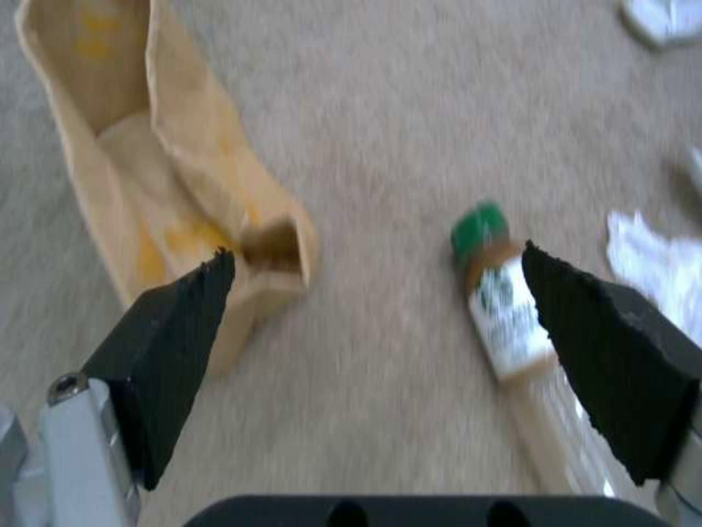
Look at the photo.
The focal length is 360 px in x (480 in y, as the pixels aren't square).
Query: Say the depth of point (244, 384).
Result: 7.6 inches
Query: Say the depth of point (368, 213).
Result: 10.2 inches
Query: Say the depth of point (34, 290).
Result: 7.1 inches
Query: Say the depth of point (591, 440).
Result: 8.6 inches
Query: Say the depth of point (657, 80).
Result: 18.6 inches
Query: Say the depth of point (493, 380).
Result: 9.3 inches
